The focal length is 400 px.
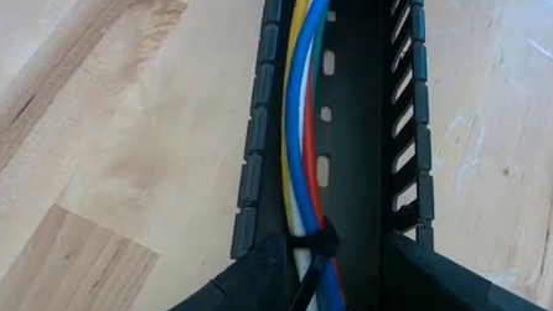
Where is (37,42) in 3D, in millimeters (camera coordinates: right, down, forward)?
(-92, -43, 161)

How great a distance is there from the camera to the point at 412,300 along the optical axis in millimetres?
84

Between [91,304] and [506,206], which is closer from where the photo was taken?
[91,304]

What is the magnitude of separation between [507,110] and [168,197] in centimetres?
14.0

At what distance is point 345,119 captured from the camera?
0.144m

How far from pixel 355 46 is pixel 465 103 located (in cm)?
5.3

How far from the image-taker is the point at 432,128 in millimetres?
159

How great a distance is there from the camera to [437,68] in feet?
0.560

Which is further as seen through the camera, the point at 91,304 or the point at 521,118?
the point at 521,118

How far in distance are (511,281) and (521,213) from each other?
0.088ft

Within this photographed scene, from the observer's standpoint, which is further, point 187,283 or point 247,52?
point 247,52

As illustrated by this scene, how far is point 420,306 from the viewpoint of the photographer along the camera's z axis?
7.9 centimetres

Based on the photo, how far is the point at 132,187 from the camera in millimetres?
139

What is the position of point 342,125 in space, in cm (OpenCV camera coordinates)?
(2.4, -1.0, 14.3)

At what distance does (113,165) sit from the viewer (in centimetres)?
14.2

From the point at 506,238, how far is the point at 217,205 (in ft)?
0.346

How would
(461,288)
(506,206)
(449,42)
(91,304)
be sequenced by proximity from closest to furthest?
(461,288)
(91,304)
(506,206)
(449,42)

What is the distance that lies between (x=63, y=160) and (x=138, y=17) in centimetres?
6.6

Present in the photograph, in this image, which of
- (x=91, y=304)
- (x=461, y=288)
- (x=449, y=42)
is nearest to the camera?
(x=461, y=288)

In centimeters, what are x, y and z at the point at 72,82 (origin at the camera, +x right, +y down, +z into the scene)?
(-7.6, -2.7, 15.4)

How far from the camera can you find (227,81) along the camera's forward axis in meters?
0.160

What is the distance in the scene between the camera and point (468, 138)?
0.158 metres

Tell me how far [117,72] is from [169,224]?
6.5 centimetres
